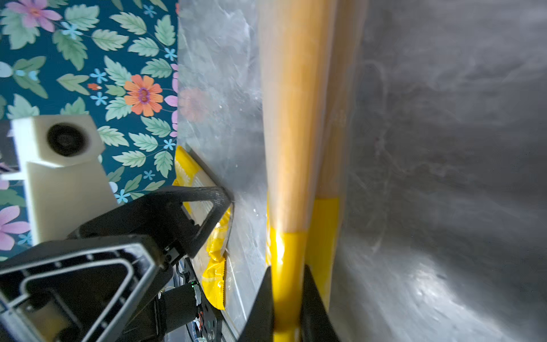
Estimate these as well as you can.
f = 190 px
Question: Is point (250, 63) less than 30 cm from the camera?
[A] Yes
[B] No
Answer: [A] Yes

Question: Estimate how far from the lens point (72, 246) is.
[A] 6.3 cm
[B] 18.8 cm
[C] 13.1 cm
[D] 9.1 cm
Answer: [D] 9.1 cm

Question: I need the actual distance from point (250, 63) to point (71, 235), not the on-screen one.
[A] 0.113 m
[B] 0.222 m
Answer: [B] 0.222 m

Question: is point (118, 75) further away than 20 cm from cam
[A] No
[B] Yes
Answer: [B] Yes

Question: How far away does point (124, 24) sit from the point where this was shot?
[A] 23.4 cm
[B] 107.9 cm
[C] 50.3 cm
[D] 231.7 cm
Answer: [C] 50.3 cm

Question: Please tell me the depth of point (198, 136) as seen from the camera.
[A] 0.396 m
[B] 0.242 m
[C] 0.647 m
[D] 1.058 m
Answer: [A] 0.396 m

